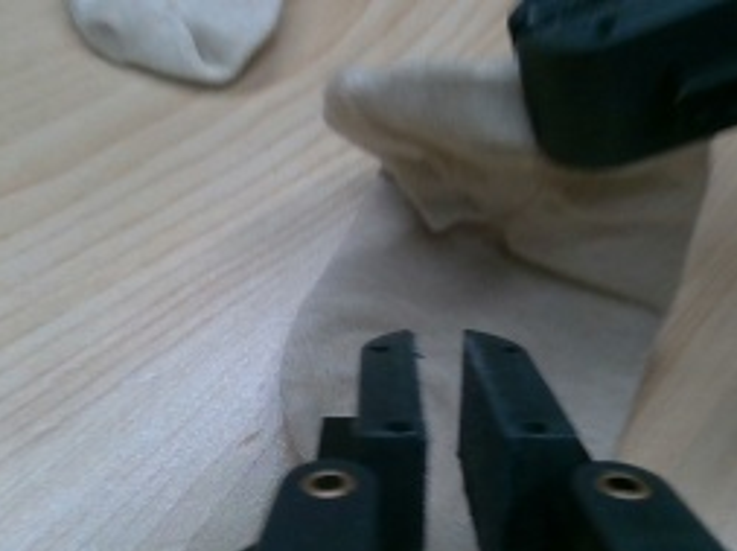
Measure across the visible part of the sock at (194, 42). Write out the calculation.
Physical size ~ 5.7 cm
Opposite edges: (88, 42), (263, 42)
Apparent size = 263 - 88 = 175 px
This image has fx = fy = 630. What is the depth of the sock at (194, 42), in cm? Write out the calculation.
Depth = focal length * physical size / apparent size = 630 * 5.7 / 175 = 20.5 cm
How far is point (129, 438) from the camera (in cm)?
13.8
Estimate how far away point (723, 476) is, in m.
0.149
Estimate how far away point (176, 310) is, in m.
0.156
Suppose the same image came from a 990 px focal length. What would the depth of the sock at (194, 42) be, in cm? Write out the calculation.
Depth = focal length * physical size / apparent size = 990 * 5.7 / 175 = 32.2 cm
